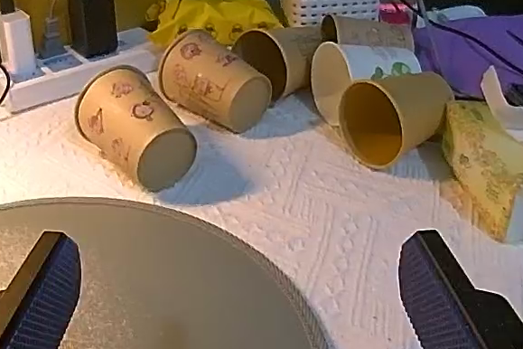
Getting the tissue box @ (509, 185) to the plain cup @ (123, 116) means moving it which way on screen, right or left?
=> Left
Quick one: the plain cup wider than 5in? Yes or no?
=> No
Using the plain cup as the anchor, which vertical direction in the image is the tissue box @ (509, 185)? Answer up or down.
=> Down
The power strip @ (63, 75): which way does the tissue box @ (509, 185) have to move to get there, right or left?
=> Left
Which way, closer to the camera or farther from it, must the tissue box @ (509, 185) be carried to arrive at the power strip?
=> Farther
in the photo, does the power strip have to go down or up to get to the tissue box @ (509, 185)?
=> Down
